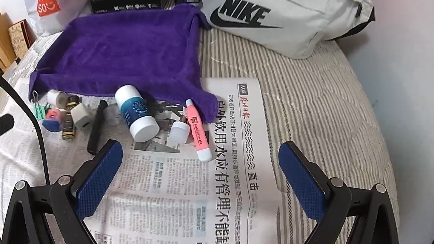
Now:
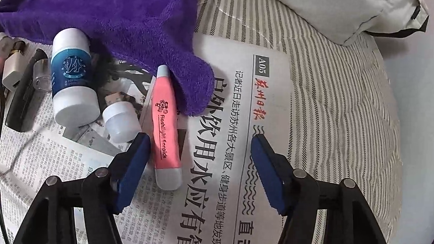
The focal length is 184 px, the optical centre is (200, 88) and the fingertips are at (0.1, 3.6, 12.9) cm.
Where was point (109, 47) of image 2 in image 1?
[152, 94]
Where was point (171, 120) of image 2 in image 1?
[200, 126]
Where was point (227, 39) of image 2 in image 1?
[220, 78]
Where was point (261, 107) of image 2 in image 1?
[246, 112]
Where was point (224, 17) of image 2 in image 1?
[215, 63]
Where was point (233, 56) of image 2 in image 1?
[225, 87]
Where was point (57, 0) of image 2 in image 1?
[95, 64]
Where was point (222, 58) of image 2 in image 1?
[219, 89]
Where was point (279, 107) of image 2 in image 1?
[257, 109]
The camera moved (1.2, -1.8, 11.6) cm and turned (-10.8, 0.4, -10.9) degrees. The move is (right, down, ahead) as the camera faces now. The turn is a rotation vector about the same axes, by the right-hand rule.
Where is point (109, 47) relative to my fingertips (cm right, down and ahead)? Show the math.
Same point in image 1: (152, 94)
Lens distortion: too large to triangulate
Depth by eye ≈ 13.7 cm
Right of the camera ≈ -7.6 cm
Down from the camera ≈ -3.4 cm
Offset = (right, down, depth) - fingertips = (-7.6, -3.4, 13.7) - (0.1, 3.6, 12.9) = (-7.7, -7.0, 0.8) cm
Between the fingers? no
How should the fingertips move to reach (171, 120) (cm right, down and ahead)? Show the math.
Same point in image 1: (200, 126)
Lens distortion: small
Without the rotation = (200, 126) rotated by (10.8, -0.4, 10.9) degrees = (195, 90)
Disparity in y = 90 - 120 = -30 px
Pixels from centre = 90 - 88 = 2 px
Depth = (focal length * move down - pixels from centre * move ahead) / disparity = (184 * (-1.8) - 2 * 11.6) / (-30) = (-331.2 - 23.2) / (-30) = -354.4 / (-30) = 11.8 cm
Right of the camera = (x - centre x) * depth / focal length = (171 - 200) * 11.8 / 184 = -1.9 cm
Down from the camera = (y - centre y) * depth / focal length = (120 - 88) * 11.8 / 184 = 2.1 cm
Offset = (right, down, depth) - fingertips = (-1.9, 2.1, 11.8) - (0.1, 3.6, 12.9) = (-2.0, -1.5, -1.1) cm
Between the fingers? maybe
